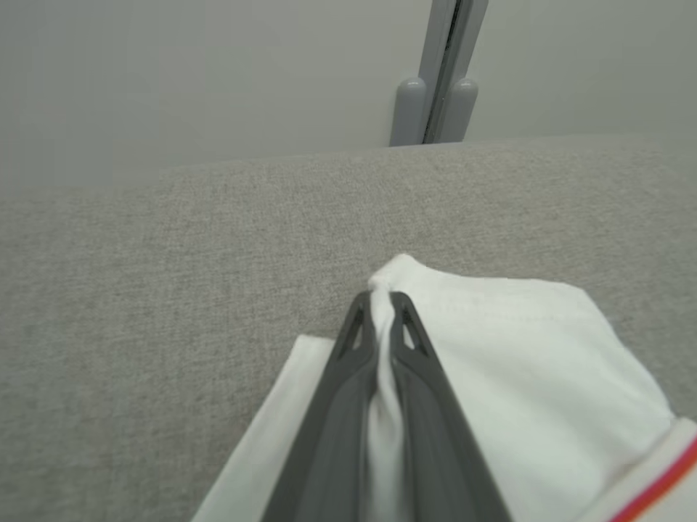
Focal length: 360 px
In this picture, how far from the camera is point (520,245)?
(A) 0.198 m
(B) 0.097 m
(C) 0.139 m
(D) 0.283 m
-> C
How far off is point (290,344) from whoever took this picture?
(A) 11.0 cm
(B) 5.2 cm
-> A
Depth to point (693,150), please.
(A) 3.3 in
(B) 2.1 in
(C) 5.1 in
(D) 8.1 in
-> D
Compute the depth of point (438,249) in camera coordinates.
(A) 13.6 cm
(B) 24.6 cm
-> A
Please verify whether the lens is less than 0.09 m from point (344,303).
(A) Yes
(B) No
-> B
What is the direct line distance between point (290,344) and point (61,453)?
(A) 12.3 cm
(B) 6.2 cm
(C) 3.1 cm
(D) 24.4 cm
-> B
